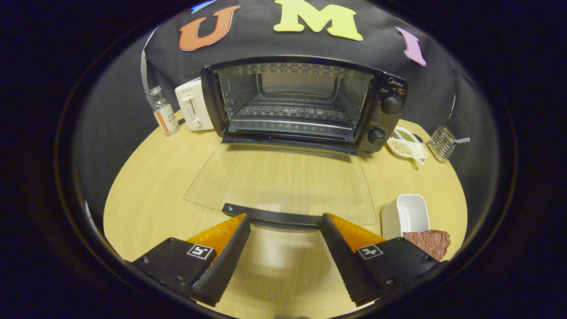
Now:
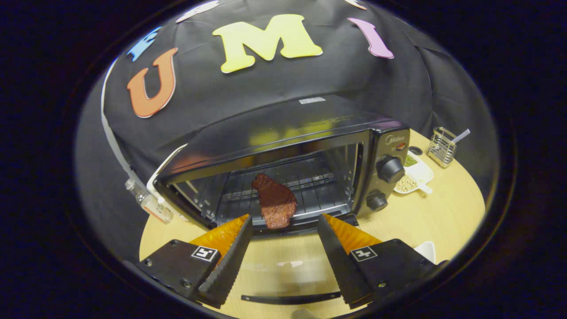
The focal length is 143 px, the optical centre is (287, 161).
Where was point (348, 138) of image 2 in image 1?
[362, 69]
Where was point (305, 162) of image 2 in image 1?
[322, 104]
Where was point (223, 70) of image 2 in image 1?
[275, 28]
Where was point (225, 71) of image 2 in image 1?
[276, 29]
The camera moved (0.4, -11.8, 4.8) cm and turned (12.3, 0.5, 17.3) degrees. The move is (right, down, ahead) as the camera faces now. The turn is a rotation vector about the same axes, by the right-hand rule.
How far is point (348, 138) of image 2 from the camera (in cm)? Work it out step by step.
Same point in image 1: (362, 69)
Lens distortion: too large to triangulate
Estimated depth ~ 12.1 cm
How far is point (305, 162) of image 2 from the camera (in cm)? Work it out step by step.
Same point in image 1: (322, 104)
Lens distortion: too large to triangulate
Estimated depth ~ 32.4 cm
